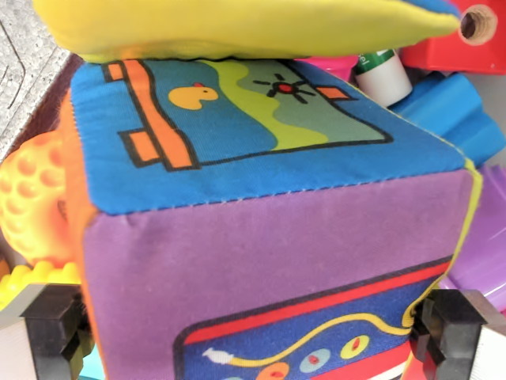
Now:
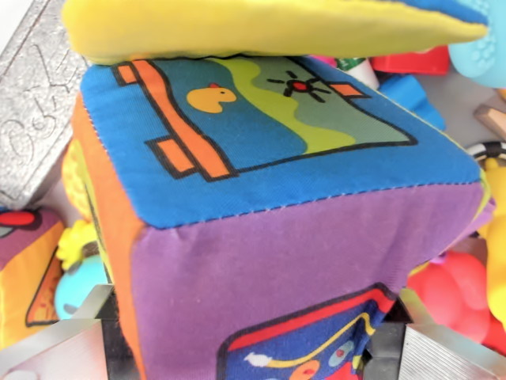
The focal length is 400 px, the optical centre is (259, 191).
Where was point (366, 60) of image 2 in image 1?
[395, 56]
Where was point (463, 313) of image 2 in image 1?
out of view
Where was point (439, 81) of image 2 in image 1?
[487, 82]
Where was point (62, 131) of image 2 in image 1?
out of view
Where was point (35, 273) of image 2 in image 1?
out of view
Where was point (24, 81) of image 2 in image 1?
out of view
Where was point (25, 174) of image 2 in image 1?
out of view
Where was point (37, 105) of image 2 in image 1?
out of view
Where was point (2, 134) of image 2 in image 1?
out of view
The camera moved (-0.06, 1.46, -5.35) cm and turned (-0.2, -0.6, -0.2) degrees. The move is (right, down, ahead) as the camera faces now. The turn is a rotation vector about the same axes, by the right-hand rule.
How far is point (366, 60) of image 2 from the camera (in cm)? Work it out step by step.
Same point in image 1: (395, 56)
Lens distortion: small
Corrected for the turn = (395, 56) rotated by (0.2, 0.6, 0.2) degrees = (400, 54)
Parallax in x = 400 - 366 = 34 px
Pixels from centre = 400 - 259 = 141 px
Depth = (focal length × move right - pixels from centre × move ahead) / parallax = (400 × (-0.06) - 141 × (-5.35)) / 34 = (-24 - (-754.35)) / 34 = 730.35 / 34 = 21.5 cm
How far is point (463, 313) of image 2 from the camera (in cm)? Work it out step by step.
Same point in image 1: out of view, so can't triangulate
Depth by eye ≈ 22.2 cm
